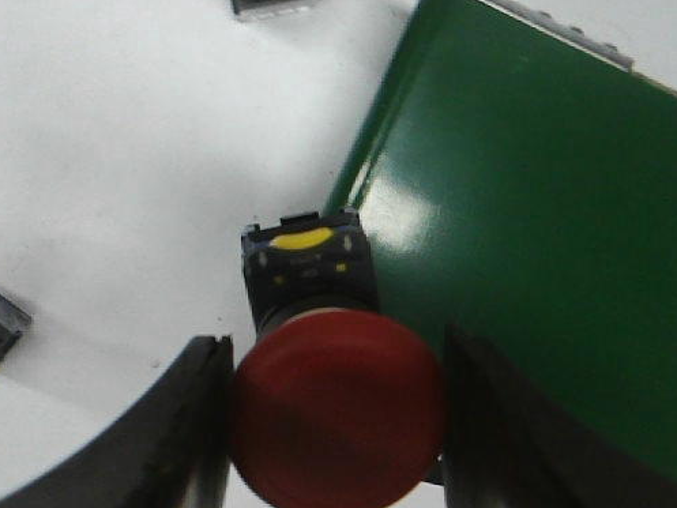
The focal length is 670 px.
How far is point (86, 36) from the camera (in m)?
0.285
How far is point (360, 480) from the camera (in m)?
0.112
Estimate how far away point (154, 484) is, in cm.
7.4
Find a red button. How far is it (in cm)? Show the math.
Position in the image: (338, 395)
Opposite edges: (230, 415), (444, 415)
Apparent span = 444 - 230 = 214 px
True span: about 3.6 cm
Depth = focal length * true span / apparent span = 670 * 3.6 / 214 = 11.3 cm
